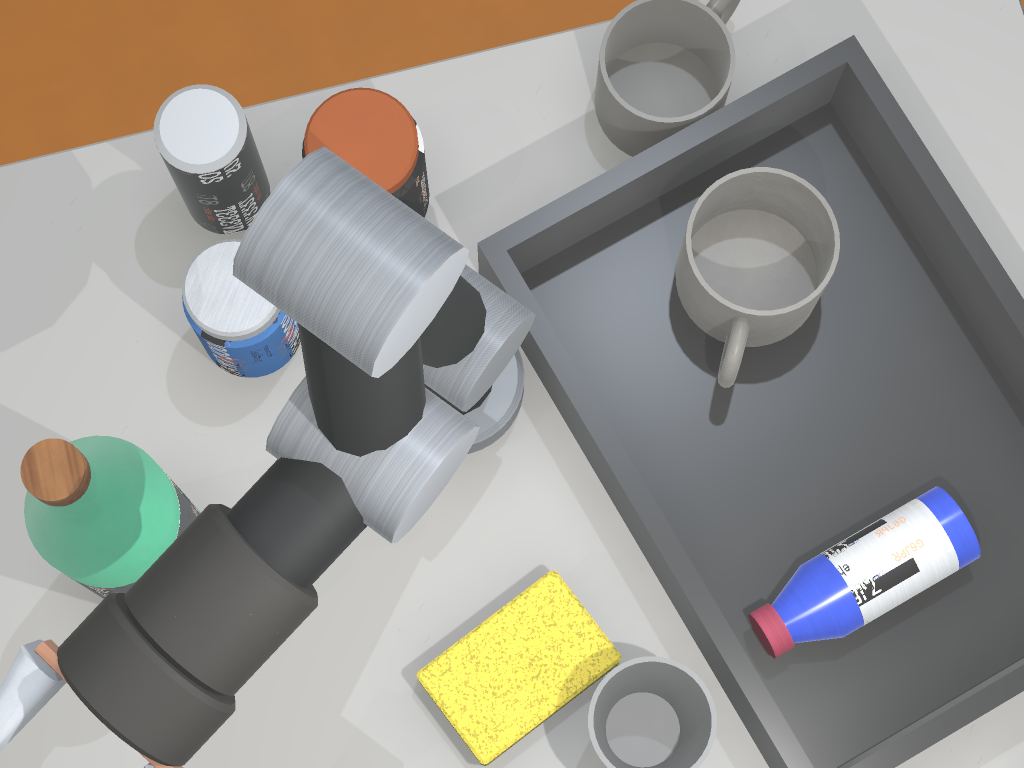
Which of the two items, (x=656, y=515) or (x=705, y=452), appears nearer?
(x=656, y=515)

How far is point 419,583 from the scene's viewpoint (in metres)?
1.322

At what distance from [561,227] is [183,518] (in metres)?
0.291

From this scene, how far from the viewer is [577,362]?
134.7 centimetres

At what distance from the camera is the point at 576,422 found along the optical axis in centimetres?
129.5

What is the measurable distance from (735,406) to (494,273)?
175 millimetres

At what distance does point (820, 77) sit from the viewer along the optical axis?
51.66 inches

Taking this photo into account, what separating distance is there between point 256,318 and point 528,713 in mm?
278

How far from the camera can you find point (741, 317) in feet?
4.204

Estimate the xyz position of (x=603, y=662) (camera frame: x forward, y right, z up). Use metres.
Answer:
(1.285, 0.054, -0.163)

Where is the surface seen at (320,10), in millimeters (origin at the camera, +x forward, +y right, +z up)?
(2186, -191, 372)

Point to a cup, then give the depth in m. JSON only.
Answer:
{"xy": [652, 716], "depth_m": 1.301}

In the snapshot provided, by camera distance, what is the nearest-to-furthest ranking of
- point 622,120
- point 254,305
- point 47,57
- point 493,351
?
point 493,351 → point 254,305 → point 622,120 → point 47,57

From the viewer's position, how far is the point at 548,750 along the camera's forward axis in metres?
1.301

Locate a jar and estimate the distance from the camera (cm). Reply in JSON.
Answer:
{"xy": [235, 316], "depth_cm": 124.6}

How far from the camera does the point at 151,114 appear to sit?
2163mm

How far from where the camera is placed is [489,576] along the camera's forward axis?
1.323m

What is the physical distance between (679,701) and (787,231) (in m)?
0.300

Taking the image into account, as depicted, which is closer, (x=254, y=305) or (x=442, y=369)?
(x=442, y=369)
